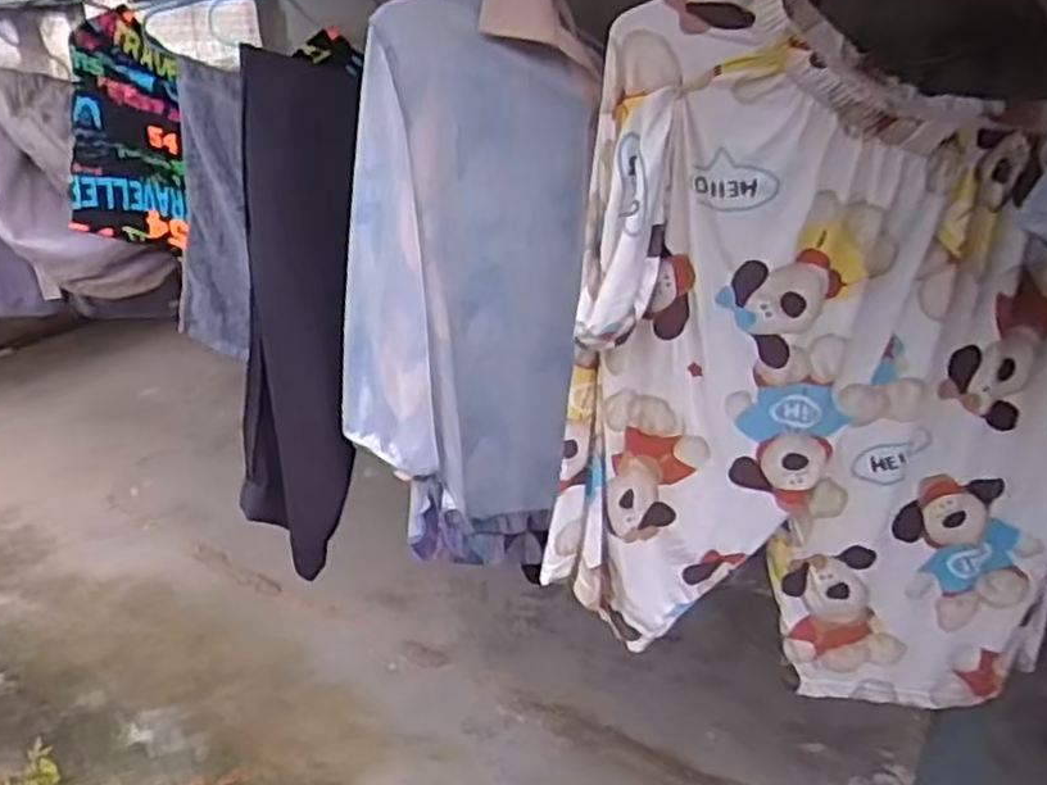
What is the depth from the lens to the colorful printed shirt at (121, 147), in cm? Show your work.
Edge pixels: (127, 7), (128, 241)
True size across the view ≈ 28.5 cm
Size in the image = √((128 − 127)² + (241 − 7)²) = 234 px
Focal length ≈ 850 px
Depth = focal length × true size / size in the image = 850 × 28.5 / 234 = 103.5 cm
